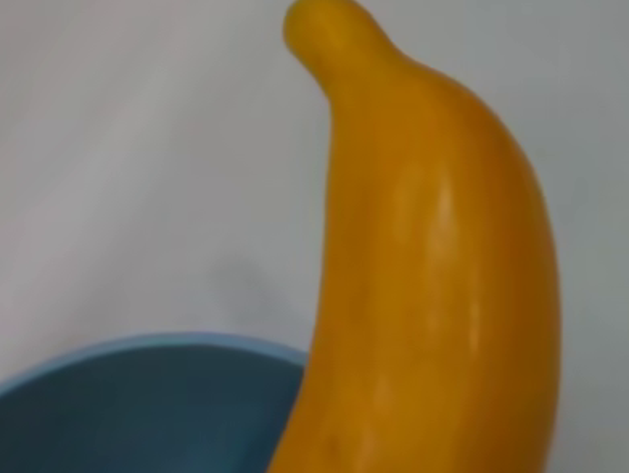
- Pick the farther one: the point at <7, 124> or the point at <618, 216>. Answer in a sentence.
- Of the two, the point at <7, 124> and the point at <618, 216>, the farther is the point at <7, 124>.
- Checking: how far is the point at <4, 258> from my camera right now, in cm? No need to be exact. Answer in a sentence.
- The point at <4, 258> has a depth from the camera of 32 cm.
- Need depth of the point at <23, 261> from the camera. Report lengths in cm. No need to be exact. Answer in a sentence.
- Looking through the camera, the point at <23, 261> is about 32 cm away.
